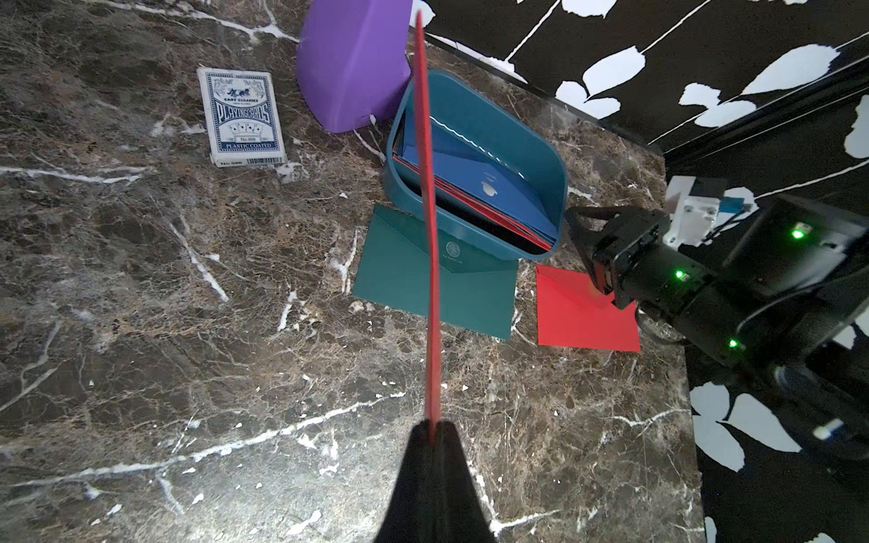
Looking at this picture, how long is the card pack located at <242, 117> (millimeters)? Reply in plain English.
Tip to tip, the card pack located at <242, 117> measures about 95 mm.

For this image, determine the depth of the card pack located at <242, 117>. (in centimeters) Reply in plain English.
The card pack located at <242, 117> sits 31.0 cm from the camera.

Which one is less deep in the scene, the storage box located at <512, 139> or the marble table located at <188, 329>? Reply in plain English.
In this photo, of the storage box located at <512, 139> and the marble table located at <188, 329>, the one closer to the camera is the marble table.

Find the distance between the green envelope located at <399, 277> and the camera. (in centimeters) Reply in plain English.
Relative to the camera, the green envelope located at <399, 277> sits at a depth of 36.8 cm.

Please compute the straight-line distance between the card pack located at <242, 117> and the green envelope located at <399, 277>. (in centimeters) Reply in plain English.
As the crow flies, the card pack located at <242, 117> to the green envelope located at <399, 277> is 22.6 cm.

